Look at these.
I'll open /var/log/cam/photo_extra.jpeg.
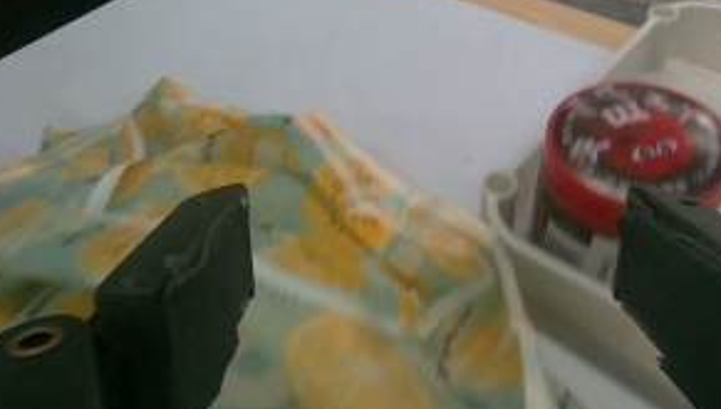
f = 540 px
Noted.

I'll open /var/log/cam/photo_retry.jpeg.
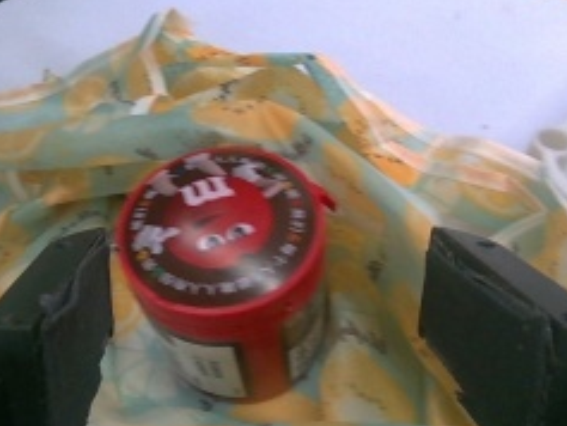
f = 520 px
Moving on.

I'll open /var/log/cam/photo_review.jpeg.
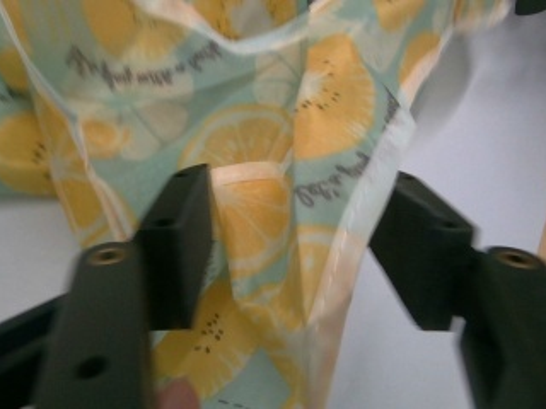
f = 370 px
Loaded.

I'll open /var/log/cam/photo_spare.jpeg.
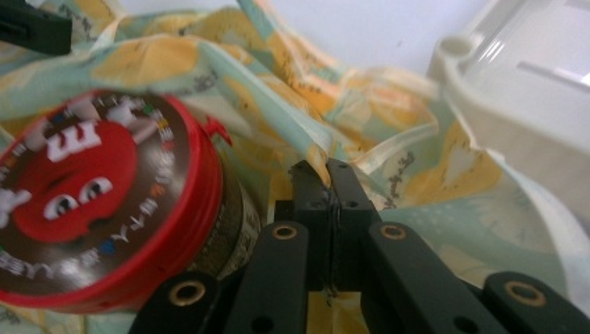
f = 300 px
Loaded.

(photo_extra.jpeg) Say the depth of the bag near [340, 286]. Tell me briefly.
0.218 m or so.

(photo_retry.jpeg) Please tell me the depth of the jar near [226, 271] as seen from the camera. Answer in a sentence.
It's roughly 0.144 m from the lens.

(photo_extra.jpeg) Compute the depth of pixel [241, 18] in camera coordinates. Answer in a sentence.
It's roughly 0.418 m from the lens.

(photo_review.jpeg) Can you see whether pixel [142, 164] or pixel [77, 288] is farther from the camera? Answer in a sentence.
Pixel [142, 164] is deeper.

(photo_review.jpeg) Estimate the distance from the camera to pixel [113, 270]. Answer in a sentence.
Pixel [113, 270] sits about 0.068 m away.

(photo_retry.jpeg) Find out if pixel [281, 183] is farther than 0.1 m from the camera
Yes.

